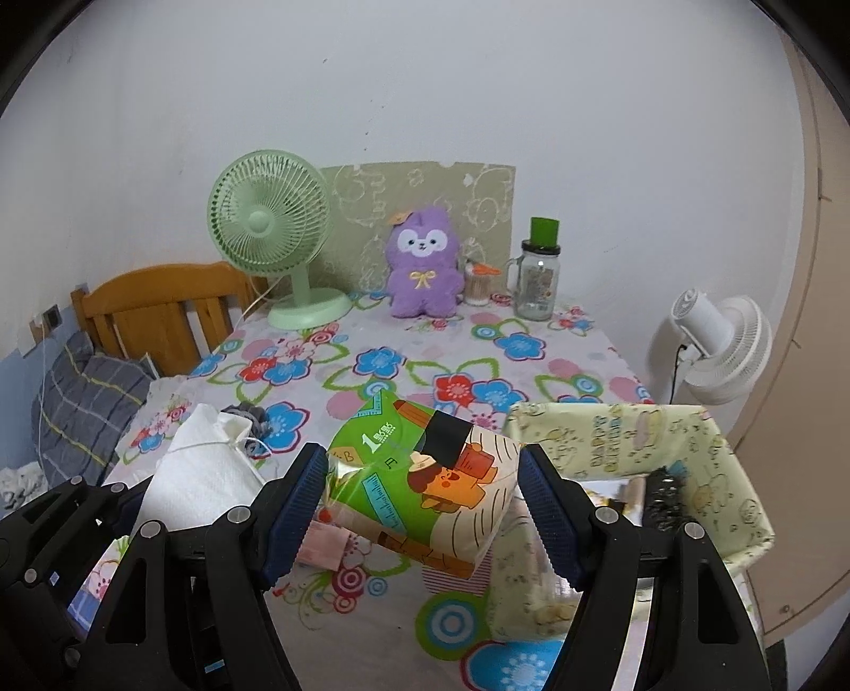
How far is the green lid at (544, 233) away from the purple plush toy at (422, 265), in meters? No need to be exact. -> 0.22
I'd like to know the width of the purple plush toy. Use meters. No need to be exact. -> 0.13
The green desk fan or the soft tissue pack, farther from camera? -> green desk fan
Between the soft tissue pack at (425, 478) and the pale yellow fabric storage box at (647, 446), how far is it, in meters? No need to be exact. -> 0.23
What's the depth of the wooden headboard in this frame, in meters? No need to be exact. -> 0.70
